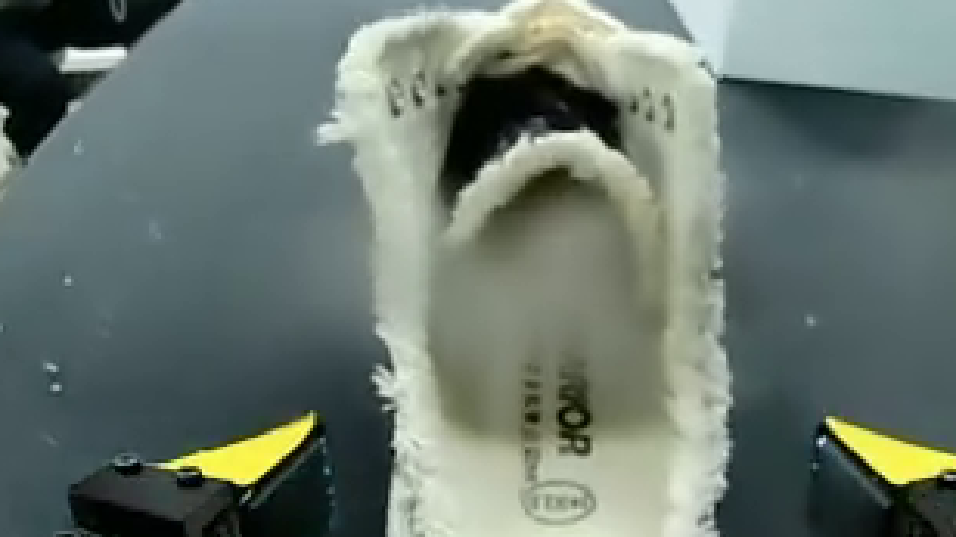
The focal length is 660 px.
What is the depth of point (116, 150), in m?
0.268
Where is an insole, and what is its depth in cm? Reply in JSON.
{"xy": [544, 327], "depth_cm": 16.2}
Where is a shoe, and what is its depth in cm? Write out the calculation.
Location: (535, 141)
Opposite edges: (389, 362), (721, 312)
Apparent size = √((721 − 389)² + (362 − 312)²) = 336 px
True size ≈ 7.3 cm
Depth = focal length × true size / apparent size = 660 × 7.3 / 336 = 14.3 cm
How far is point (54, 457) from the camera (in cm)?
14.3
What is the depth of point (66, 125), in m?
0.282
